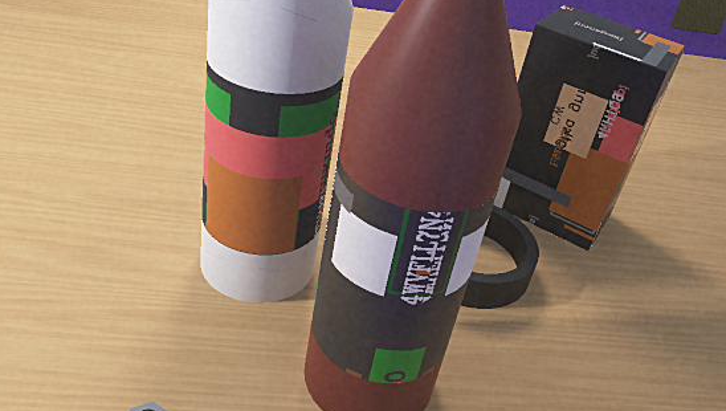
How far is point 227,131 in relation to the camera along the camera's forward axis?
36.7 centimetres

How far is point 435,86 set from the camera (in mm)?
259

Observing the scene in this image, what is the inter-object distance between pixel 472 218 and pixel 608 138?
230mm

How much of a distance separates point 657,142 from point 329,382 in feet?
1.611

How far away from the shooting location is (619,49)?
45.5 cm

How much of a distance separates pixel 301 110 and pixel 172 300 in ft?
0.505

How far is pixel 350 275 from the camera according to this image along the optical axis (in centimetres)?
31.9

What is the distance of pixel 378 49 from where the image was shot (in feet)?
0.898

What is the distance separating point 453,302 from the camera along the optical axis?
1.090ft

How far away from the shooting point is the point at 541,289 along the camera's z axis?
1.595ft

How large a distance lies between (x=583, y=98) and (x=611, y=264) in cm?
13.4

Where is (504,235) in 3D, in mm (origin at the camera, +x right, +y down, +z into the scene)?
(107, 22, 513)

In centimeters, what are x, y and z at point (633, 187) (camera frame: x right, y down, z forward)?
(24.8, -1.7, 61.8)

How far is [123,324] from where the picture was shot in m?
0.406

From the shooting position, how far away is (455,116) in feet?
0.856

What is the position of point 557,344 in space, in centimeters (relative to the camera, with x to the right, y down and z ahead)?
(12.6, 9.0, 44.6)
